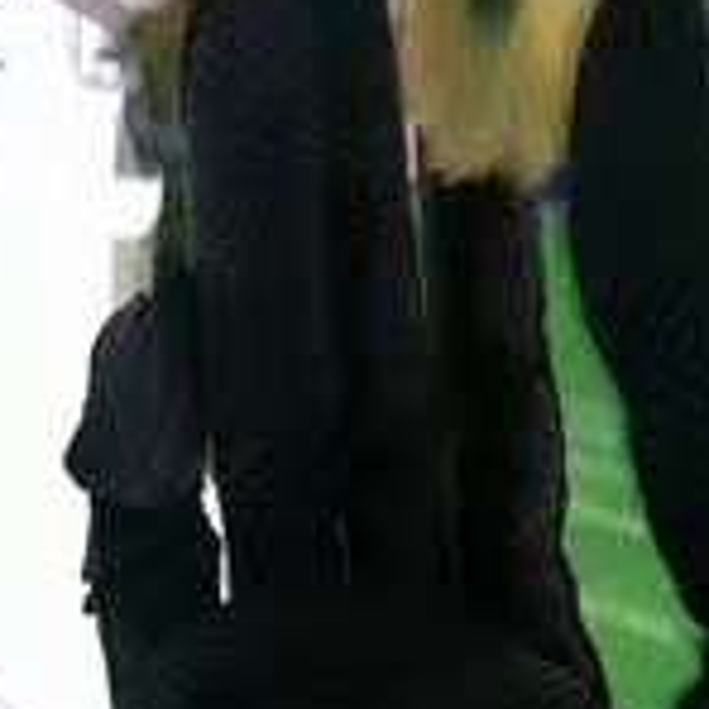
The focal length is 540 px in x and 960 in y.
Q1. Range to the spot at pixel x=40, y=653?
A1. That's 288.8 centimeters.

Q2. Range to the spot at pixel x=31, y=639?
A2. That's 290.3 centimeters.

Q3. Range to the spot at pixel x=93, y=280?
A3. That's 267.5 centimeters.

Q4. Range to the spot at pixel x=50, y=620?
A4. That's 285.7 centimeters.

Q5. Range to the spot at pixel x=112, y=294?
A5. That's 265.3 centimeters.

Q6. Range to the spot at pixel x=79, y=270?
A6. That's 269.3 centimeters.

